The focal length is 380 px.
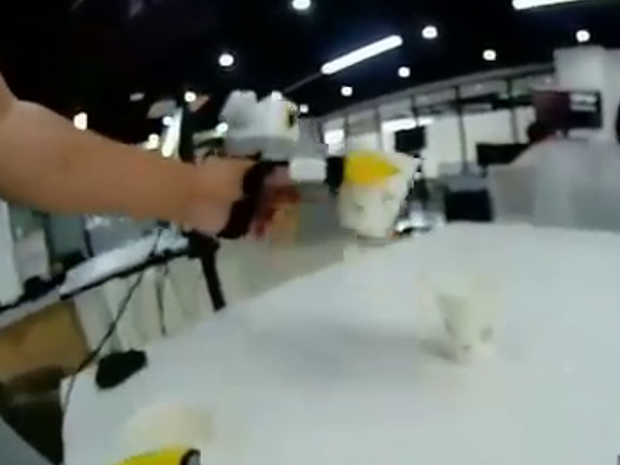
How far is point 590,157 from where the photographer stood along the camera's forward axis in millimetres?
848

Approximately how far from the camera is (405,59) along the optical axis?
5654 millimetres

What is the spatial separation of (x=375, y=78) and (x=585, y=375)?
622.7 centimetres

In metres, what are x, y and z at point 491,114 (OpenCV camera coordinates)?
(2.771, -2.006, 5.346)

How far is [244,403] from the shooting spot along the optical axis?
0.379 meters

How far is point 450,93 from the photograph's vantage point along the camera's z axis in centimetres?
560.2

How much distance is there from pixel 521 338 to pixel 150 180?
44.6 cm

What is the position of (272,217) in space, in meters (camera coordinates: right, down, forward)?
(-0.042, -0.017, 0.421)

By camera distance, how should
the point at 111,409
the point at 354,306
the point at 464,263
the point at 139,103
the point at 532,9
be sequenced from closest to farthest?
1. the point at 111,409
2. the point at 354,306
3. the point at 464,263
4. the point at 532,9
5. the point at 139,103

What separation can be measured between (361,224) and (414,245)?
0.661m

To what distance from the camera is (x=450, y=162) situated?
571.2 centimetres

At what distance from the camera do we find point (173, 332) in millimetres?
656

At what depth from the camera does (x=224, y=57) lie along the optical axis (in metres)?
4.237

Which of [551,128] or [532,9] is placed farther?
[532,9]

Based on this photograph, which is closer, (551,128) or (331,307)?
(331,307)

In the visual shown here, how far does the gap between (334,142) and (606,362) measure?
6.038 metres

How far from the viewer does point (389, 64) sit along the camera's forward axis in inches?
225.71
